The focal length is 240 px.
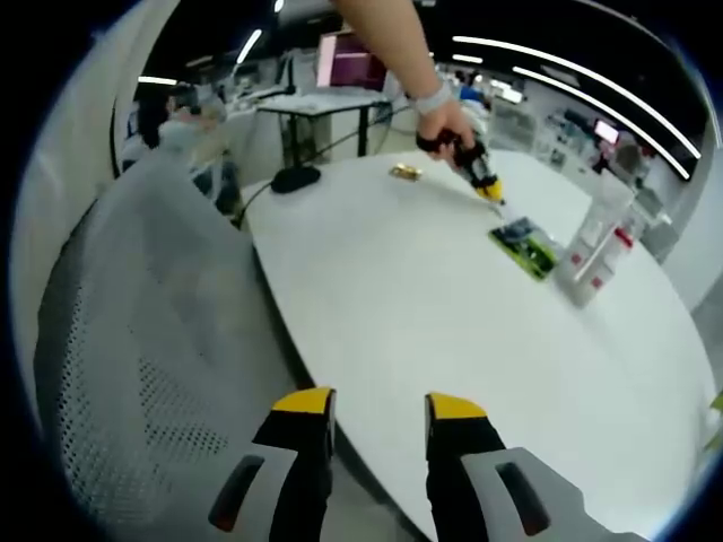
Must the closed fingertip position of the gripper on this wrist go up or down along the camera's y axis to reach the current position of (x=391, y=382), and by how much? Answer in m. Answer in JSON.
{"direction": "down", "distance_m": 0.030}

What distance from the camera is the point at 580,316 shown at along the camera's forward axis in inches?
9.84

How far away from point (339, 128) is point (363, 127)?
3.848ft

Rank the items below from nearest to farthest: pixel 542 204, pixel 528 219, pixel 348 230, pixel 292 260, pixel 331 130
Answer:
pixel 292 260, pixel 348 230, pixel 528 219, pixel 542 204, pixel 331 130

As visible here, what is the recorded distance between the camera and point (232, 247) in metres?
0.257

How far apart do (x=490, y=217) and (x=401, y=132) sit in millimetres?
3400

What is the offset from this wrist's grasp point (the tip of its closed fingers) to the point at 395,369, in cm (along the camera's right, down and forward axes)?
(0.6, 2.2, 7.3)

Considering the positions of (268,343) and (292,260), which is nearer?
(268,343)

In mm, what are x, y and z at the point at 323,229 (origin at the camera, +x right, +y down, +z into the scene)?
(-73, -73, 321)

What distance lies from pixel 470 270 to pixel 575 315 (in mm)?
178

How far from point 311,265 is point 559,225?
0.519 m

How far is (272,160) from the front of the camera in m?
1.487

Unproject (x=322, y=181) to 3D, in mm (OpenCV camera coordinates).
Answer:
(-103, -194, 421)

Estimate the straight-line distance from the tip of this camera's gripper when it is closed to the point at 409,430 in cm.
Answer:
7.6

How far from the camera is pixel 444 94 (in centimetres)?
23.8

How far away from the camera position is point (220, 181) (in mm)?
1103

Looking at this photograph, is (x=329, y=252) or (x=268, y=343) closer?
(x=268, y=343)

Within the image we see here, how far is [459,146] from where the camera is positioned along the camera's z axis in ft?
1.068

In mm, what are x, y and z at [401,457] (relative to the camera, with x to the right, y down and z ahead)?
(20, 137, 150)

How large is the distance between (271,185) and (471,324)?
1.309 feet

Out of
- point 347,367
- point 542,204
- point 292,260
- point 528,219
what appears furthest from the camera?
point 542,204

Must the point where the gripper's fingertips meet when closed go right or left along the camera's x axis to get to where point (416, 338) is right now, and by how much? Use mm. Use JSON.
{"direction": "right", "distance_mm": 27}

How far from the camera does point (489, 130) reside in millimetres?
1520

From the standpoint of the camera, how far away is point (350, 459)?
15.6 centimetres

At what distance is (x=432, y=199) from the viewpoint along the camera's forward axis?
1.308 feet

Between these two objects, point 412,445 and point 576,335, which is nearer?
point 412,445

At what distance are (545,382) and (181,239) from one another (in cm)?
39.1
